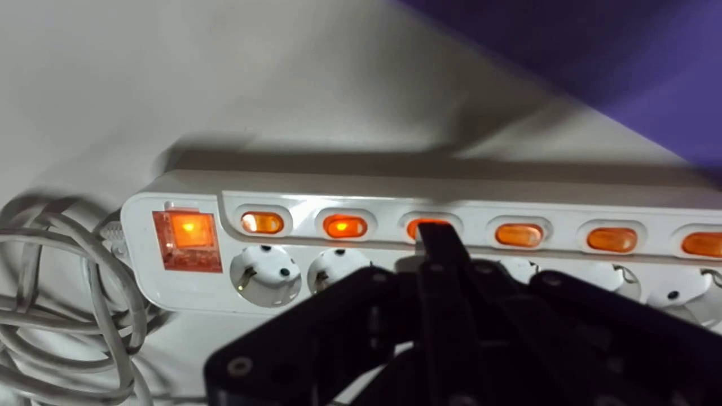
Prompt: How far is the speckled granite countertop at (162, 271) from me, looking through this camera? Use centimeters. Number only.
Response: Not in frame.

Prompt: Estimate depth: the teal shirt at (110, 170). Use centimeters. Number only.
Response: Not in the image.

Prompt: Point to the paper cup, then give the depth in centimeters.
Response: Paper cup not found.

